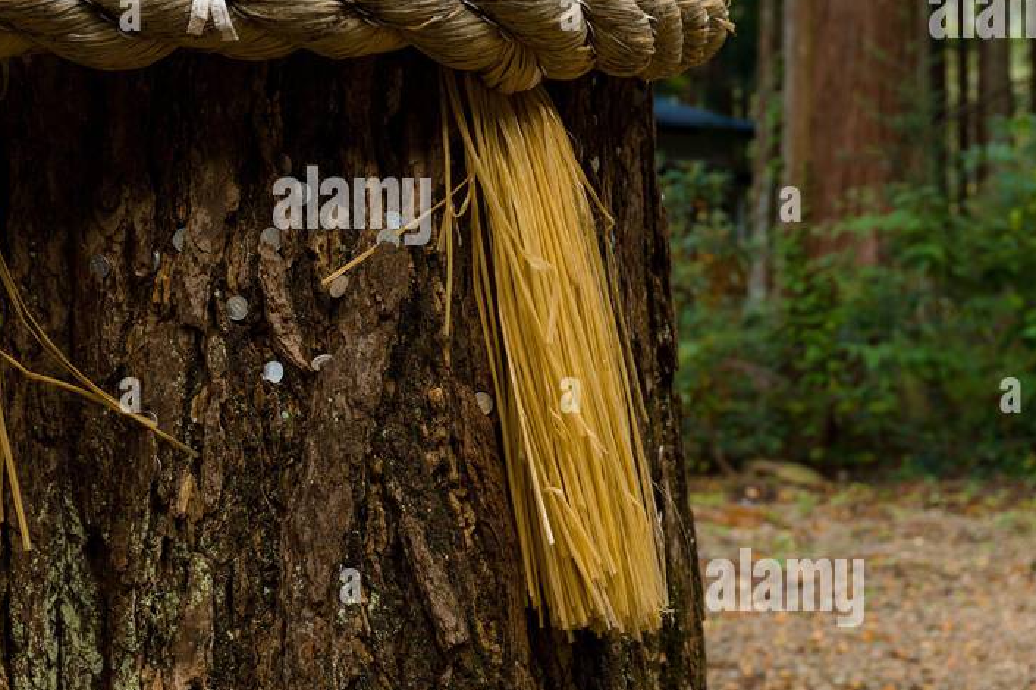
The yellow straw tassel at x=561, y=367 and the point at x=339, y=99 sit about 0.29 meters from each other.
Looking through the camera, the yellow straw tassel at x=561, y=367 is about 2.14 meters away.
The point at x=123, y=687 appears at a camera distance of 2.09 meters.
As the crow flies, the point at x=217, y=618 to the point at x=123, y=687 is 0.10 meters.
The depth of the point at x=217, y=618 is 2.09 meters.
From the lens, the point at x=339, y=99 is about 2.13 meters away.
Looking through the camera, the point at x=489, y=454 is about 2.16 meters away.
